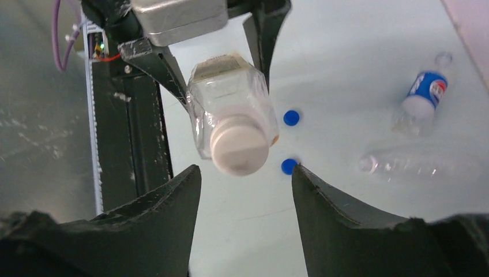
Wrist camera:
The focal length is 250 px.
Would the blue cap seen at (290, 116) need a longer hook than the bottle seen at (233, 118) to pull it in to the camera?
Yes

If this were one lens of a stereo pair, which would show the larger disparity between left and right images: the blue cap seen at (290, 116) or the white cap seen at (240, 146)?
The white cap

